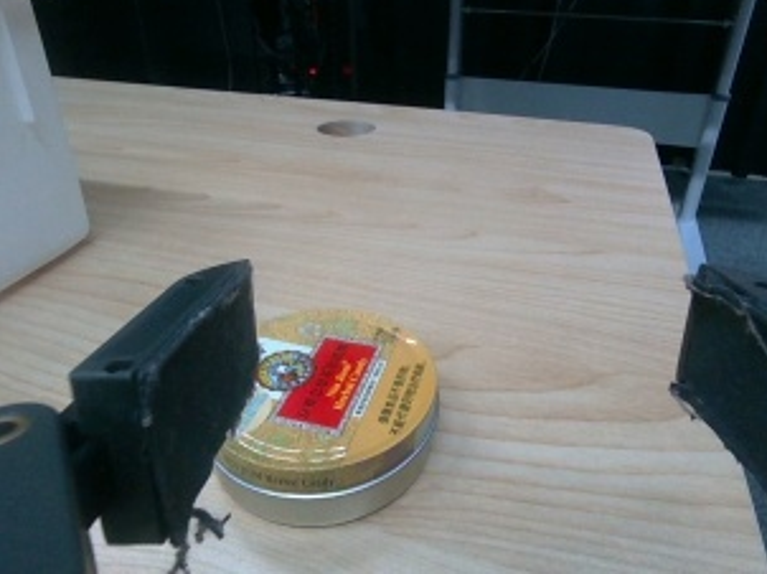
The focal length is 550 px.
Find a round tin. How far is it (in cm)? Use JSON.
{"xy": [321, 455], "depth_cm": 14.0}
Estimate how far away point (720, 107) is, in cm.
140.2
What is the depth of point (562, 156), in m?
0.42
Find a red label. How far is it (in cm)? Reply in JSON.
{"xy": [318, 402], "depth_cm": 15.6}
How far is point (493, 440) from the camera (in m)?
0.17
